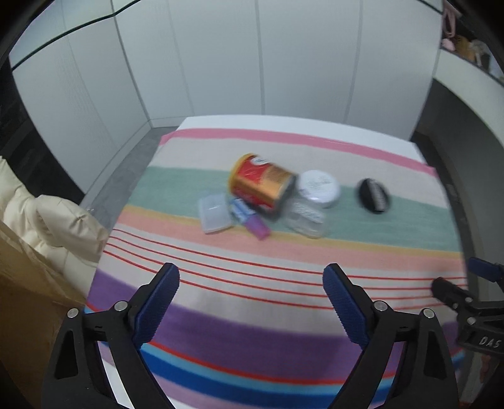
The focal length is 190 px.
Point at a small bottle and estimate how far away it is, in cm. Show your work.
Location: (247, 217)
Opposite edges: (230, 201), (267, 236)
Size in pixels = sqrt((267 - 230)**2 + (236 - 201)**2) = 51 px
Real size ~ 6.0 cm
Distance from the camera = focal length * real size / size in pixels = 190 * 6.0 / 51 = 22.4 cm
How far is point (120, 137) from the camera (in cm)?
102.0
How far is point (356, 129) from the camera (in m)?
0.334
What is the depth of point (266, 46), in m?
0.670
